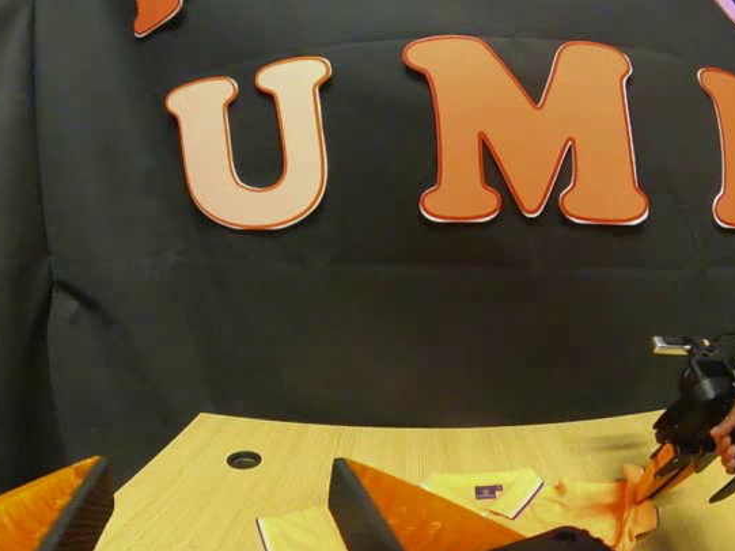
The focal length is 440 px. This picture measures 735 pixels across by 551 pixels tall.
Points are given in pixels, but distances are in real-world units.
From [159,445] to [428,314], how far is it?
0.629 meters

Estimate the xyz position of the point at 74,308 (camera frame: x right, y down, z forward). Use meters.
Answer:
(-0.572, 0.078, 0.714)

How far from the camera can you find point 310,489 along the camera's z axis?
1.842 ft

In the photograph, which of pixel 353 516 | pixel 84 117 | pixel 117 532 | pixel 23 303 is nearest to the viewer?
pixel 353 516

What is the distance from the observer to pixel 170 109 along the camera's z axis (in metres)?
0.723

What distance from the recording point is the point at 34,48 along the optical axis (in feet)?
2.156

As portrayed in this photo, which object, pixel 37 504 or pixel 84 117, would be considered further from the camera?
pixel 84 117

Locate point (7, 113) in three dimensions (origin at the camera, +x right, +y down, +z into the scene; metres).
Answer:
(-0.694, -0.396, 0.599)

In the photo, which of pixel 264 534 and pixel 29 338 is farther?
pixel 29 338

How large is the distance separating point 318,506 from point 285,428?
0.840 feet

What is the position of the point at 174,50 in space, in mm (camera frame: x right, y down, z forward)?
(-345, -522, 703)

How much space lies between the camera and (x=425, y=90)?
0.629 meters

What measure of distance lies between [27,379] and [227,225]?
20.22 inches

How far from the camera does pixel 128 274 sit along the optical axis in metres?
0.748

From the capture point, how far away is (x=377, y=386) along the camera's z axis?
0.756 metres

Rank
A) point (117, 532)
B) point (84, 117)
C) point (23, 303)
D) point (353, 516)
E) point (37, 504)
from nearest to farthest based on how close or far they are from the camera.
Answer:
point (37, 504) < point (353, 516) < point (117, 532) < point (23, 303) < point (84, 117)

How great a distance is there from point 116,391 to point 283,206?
543mm

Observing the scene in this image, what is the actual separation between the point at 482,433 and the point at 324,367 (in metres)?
0.329

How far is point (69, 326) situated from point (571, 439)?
992 millimetres

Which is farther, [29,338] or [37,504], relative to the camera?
[29,338]

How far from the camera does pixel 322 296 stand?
73.0 cm

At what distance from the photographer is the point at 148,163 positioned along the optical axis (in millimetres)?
749

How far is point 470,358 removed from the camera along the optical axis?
724 millimetres
